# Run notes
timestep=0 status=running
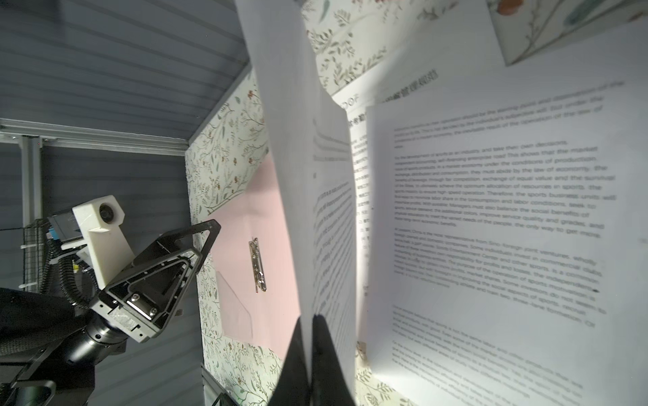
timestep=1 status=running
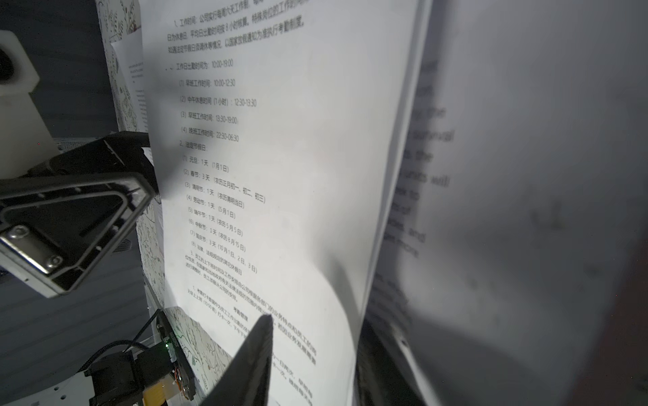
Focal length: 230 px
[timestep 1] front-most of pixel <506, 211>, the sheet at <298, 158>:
Pixel <506, 211>.
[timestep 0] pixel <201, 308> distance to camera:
77.0 cm.
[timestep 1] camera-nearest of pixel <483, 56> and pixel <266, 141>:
Pixel <483, 56>.
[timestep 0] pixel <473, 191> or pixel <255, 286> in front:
Pixel <473, 191>.
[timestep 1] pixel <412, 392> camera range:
5.9 cm.
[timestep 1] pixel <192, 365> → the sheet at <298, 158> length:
48.4 cm.
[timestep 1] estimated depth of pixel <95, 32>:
49.5 cm.
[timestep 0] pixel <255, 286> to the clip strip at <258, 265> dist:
5.0 cm.
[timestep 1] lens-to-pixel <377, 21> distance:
6.8 cm.
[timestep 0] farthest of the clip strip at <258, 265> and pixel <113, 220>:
The clip strip at <258, 265>.
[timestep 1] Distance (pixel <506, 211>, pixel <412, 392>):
5.0 cm.
